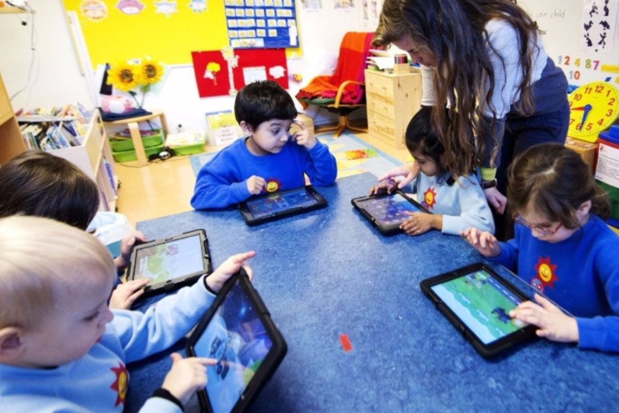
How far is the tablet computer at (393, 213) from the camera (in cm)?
109.2
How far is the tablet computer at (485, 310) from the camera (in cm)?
68.7
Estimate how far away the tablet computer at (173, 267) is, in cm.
93.2
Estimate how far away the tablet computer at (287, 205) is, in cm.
120.2
